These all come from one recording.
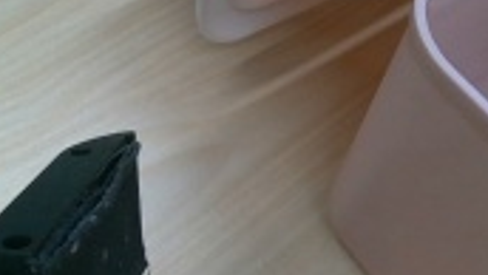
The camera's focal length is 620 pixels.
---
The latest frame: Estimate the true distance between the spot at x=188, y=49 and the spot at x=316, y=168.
That's roughly 8.4 cm.
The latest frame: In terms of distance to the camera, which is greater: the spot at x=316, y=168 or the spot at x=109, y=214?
The spot at x=316, y=168, it's more distant.
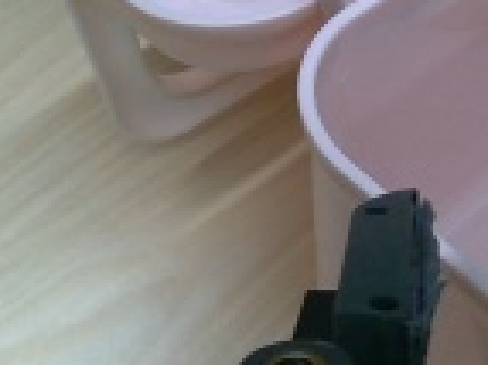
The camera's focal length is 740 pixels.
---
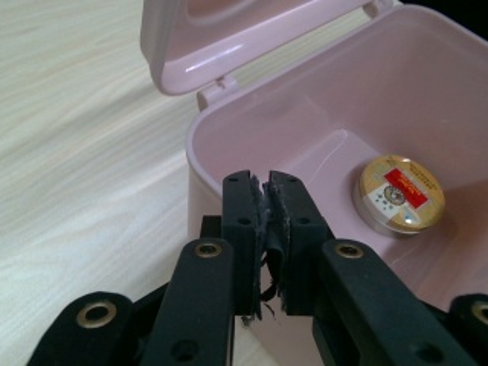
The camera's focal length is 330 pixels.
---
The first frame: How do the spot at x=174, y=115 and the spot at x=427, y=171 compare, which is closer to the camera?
the spot at x=427, y=171
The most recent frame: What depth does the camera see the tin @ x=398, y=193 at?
Its depth is about 27.3 cm.
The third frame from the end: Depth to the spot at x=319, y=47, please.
I'd say 30.4 cm.
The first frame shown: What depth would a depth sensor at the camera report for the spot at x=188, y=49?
Approximately 29.5 cm.
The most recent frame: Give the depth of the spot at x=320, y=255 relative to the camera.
7.4 cm, roughly.
